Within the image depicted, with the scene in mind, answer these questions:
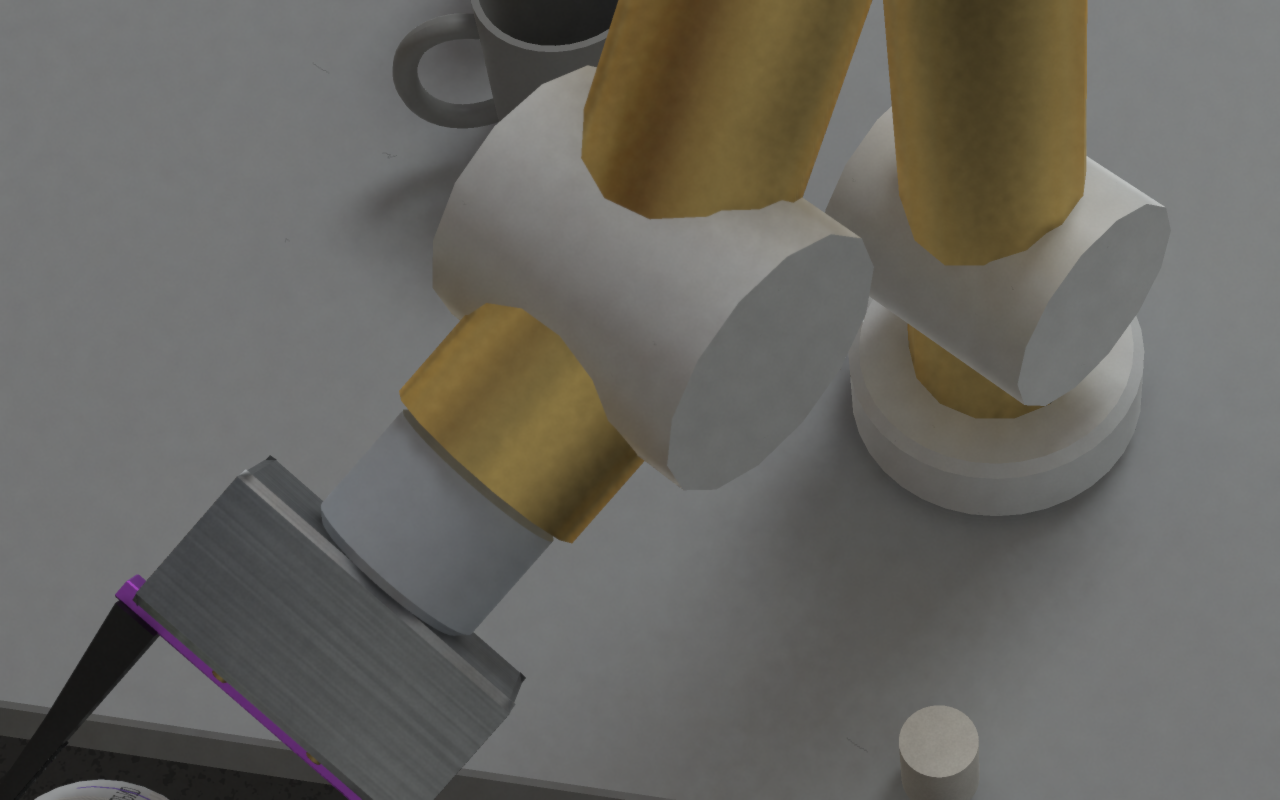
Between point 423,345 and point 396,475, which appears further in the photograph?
point 423,345

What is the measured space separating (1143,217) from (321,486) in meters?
0.334

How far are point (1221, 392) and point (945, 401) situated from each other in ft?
0.369

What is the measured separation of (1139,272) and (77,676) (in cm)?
41.7

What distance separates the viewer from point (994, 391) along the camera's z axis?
111.8 centimetres

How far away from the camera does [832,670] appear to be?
3.690ft

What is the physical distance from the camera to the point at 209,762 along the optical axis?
1.157 meters

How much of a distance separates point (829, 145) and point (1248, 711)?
0.294 metres

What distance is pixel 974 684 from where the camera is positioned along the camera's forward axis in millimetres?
1116

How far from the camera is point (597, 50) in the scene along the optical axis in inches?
46.14

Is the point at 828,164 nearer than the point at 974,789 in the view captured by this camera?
No

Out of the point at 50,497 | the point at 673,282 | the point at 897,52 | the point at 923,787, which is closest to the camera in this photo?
the point at 673,282

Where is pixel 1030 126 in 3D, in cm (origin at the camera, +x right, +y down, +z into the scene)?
(12.3, -8.6, 98.5)

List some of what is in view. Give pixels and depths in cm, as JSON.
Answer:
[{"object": "cap", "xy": [939, 755], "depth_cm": 107.1}]

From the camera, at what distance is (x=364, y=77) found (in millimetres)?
1292

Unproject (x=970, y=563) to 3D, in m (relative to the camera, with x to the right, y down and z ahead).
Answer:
(0.121, 0.060, 1.142)

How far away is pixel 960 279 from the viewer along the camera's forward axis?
1055mm

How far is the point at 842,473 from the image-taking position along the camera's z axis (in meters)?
1.168
